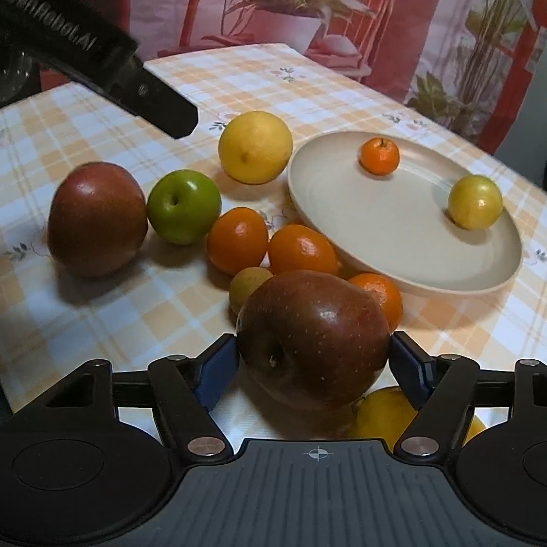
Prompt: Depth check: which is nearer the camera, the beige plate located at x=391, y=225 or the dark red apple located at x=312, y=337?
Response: the dark red apple

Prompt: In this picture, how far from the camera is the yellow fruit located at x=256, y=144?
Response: about 24.4 cm

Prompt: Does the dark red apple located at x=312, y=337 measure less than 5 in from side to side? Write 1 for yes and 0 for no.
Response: 1

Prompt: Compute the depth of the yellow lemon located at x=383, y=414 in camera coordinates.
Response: about 12.4 cm

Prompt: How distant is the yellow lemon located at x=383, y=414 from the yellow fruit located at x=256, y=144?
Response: about 19.3 cm

